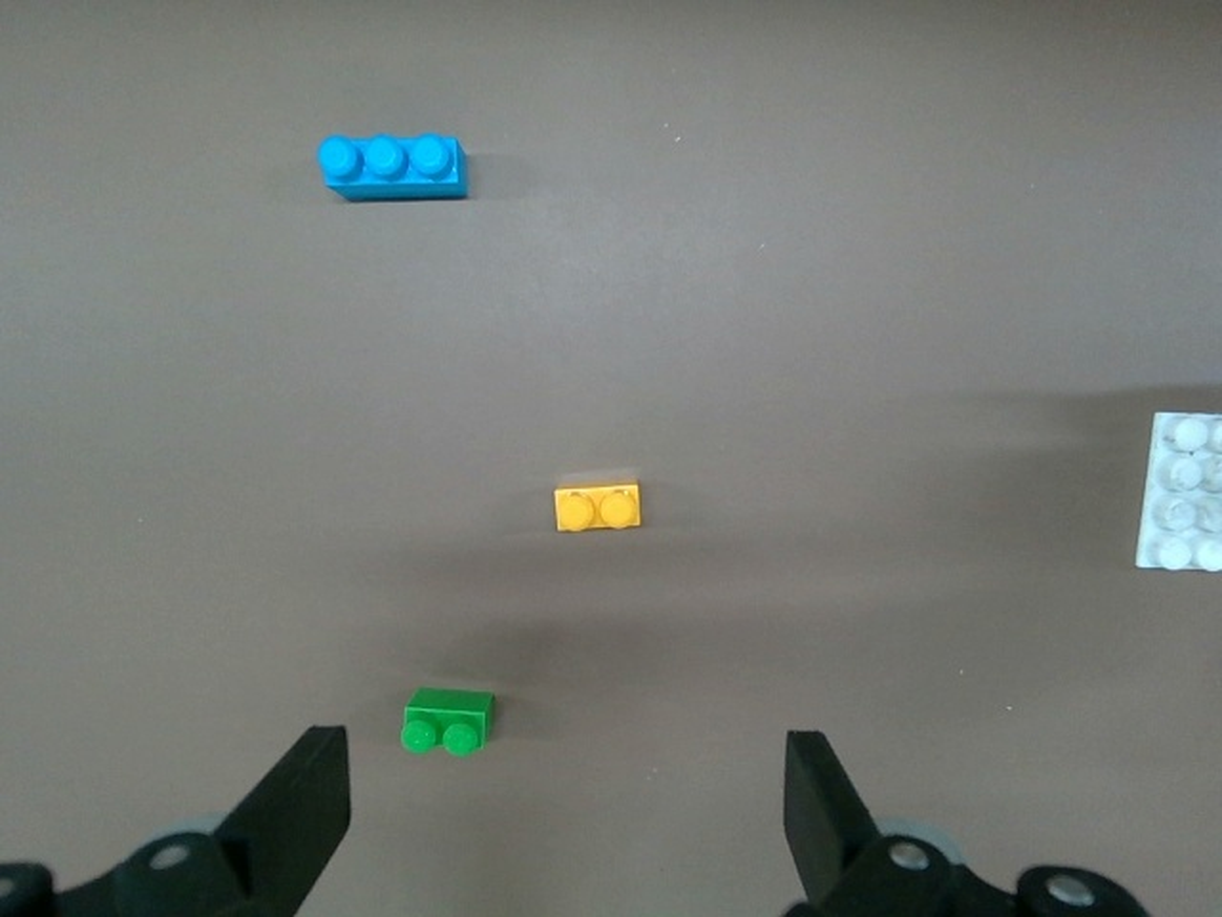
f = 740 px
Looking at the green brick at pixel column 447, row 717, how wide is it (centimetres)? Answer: approx. 6.5 cm
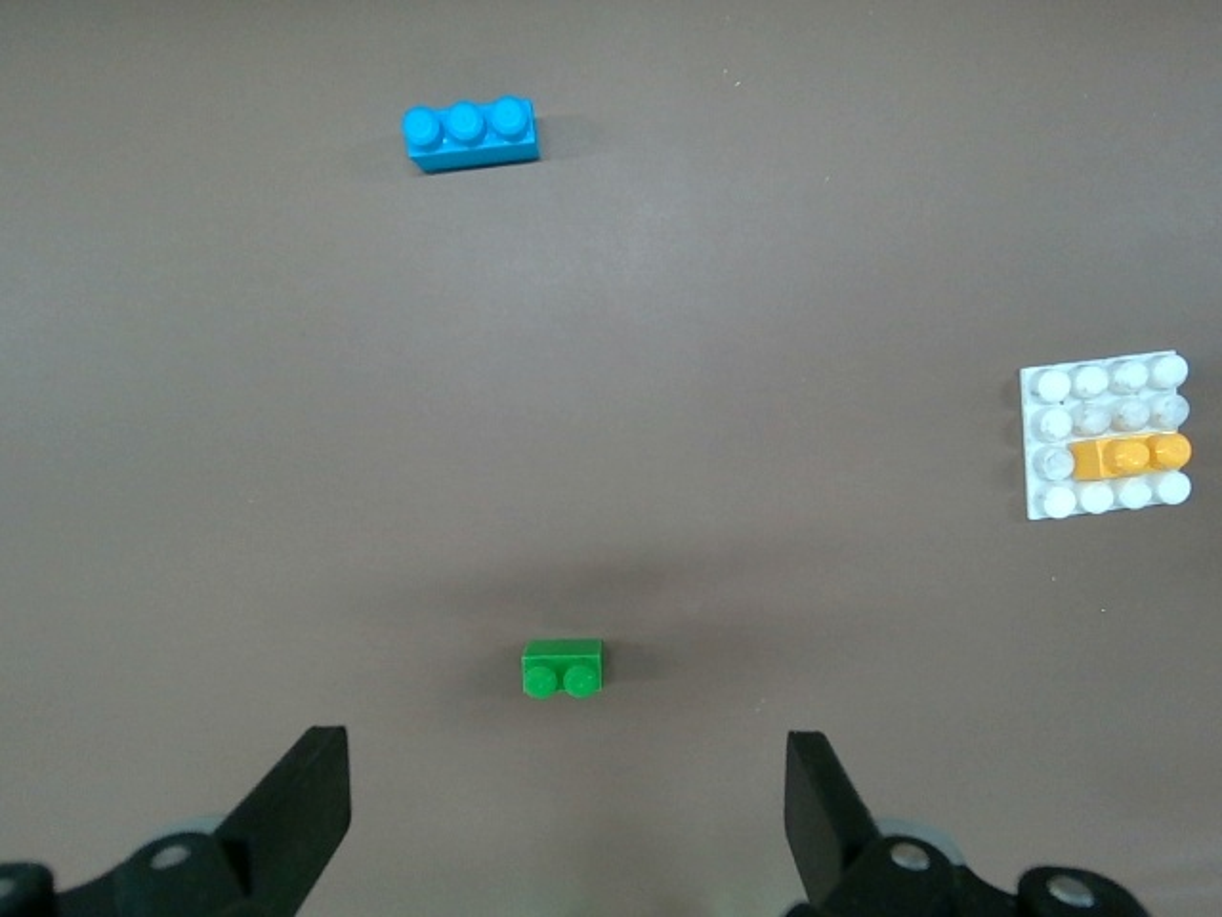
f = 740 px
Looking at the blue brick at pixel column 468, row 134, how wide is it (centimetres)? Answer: approx. 5.0 cm
